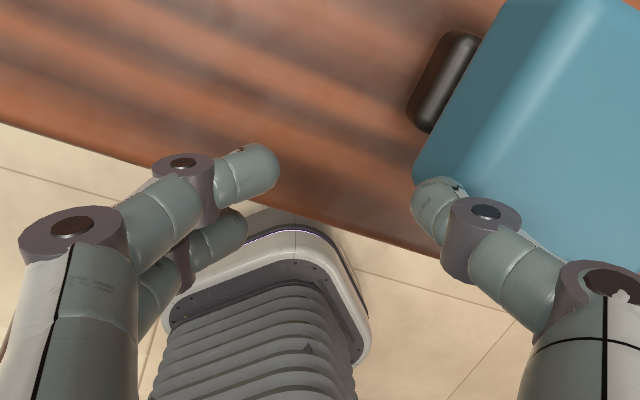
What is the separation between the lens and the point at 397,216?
0.264 meters

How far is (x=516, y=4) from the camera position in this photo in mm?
136

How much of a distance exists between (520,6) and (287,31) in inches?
4.49

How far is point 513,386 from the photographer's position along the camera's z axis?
1589 mm

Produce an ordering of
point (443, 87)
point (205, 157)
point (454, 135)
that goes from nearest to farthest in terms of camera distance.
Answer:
1. point (205, 157)
2. point (454, 135)
3. point (443, 87)

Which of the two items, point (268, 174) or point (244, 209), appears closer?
point (268, 174)

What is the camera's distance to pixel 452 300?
1.328 m

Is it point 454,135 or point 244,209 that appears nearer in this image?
point 454,135

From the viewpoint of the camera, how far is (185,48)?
20.4cm

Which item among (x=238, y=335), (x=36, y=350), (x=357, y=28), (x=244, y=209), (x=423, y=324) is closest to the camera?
(x=36, y=350)

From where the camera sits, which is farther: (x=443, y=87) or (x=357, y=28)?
(x=357, y=28)

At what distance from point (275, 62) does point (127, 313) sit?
176 millimetres

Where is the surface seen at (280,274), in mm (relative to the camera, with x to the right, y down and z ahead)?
(-93, 175, 897)

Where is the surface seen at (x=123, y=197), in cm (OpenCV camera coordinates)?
(-54.2, -0.7, 105.3)

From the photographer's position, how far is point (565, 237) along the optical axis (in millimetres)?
147

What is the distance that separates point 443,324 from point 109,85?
1.398 metres

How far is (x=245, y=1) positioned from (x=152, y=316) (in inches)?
6.45

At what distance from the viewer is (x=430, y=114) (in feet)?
0.606

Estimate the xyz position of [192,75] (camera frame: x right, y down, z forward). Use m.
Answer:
(-0.070, -0.069, 0.211)

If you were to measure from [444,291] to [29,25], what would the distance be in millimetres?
1312

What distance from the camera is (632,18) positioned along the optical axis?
11.1 cm

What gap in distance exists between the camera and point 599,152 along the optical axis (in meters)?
0.130

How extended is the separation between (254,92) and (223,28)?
0.118 ft
